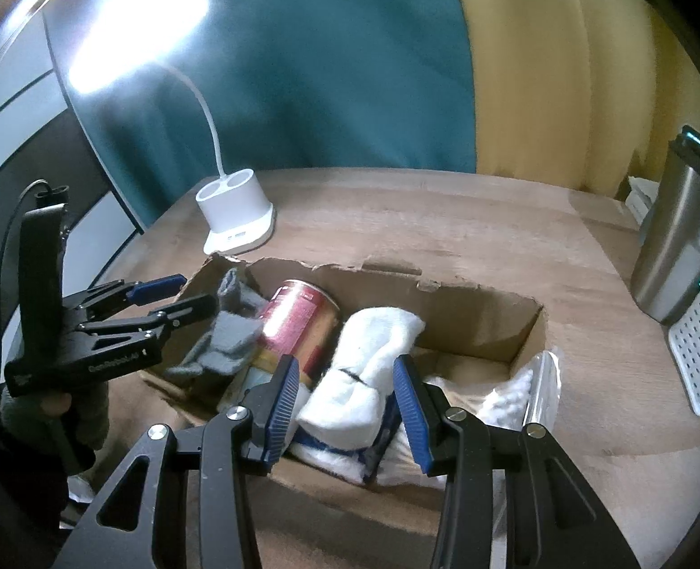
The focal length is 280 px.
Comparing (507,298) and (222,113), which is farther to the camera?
(222,113)

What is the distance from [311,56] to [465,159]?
0.852ft

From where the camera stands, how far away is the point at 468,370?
0.566ft

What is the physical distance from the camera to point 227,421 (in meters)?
0.07

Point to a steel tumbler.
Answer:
[673, 246]

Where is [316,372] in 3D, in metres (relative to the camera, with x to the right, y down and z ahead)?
(-0.022, 0.058, 0.174)

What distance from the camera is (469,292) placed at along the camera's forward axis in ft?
0.47

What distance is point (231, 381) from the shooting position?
188mm

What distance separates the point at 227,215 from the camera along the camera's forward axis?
33.6 cm

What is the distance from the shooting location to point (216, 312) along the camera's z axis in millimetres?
192

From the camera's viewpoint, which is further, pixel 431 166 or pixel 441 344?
pixel 431 166

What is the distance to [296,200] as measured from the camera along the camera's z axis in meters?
0.39

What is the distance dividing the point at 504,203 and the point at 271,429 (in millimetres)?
340

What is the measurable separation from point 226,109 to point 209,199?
0.23m

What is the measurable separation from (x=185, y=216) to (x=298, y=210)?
26.8cm

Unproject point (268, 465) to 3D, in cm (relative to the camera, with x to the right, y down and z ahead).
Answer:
(-2.2, 5.0, 6.2)

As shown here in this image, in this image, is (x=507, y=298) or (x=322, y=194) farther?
(x=322, y=194)

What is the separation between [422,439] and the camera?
0.233 ft

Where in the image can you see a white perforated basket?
(691, 350)
